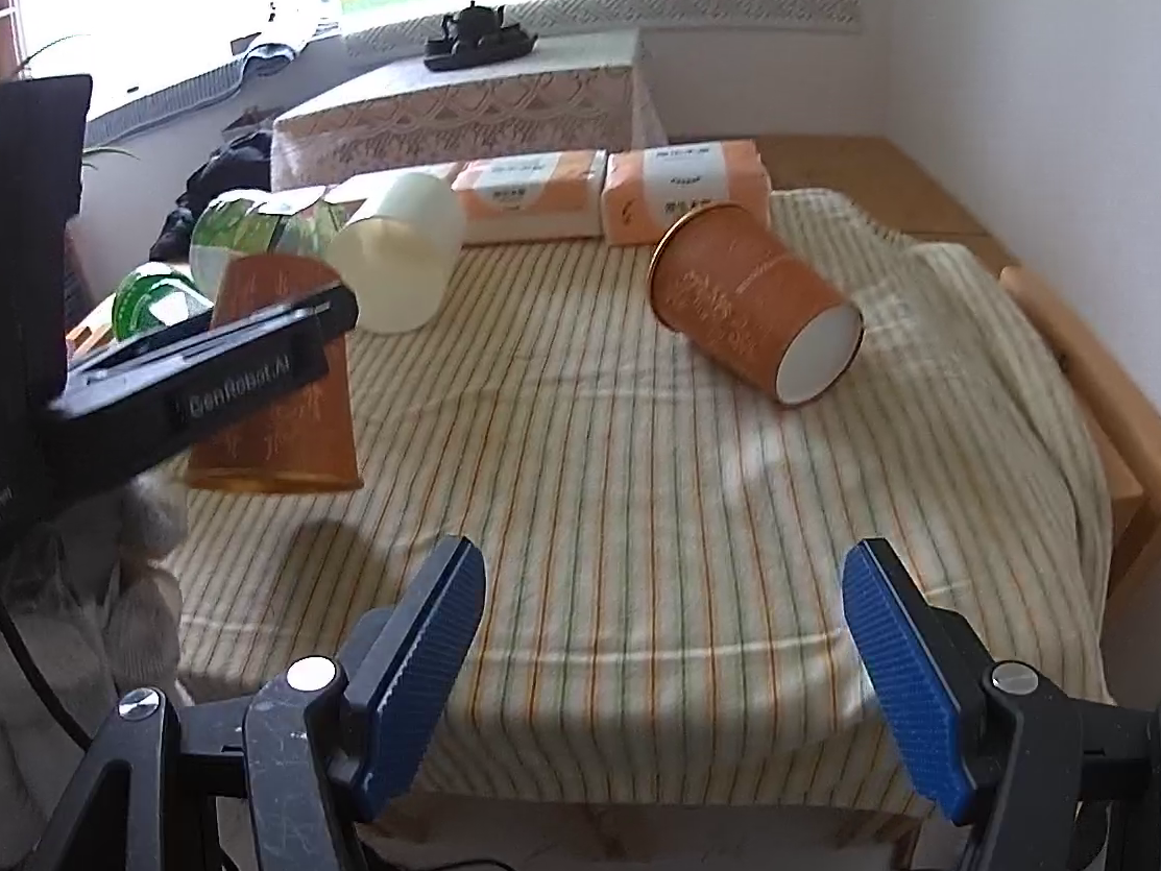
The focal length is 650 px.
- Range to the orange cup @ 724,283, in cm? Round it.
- 28cm
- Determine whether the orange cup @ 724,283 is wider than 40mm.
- yep
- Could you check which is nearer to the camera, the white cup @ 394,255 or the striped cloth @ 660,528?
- the striped cloth
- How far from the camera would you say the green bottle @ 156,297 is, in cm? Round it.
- 30cm
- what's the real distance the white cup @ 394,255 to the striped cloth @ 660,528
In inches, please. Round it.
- 9in
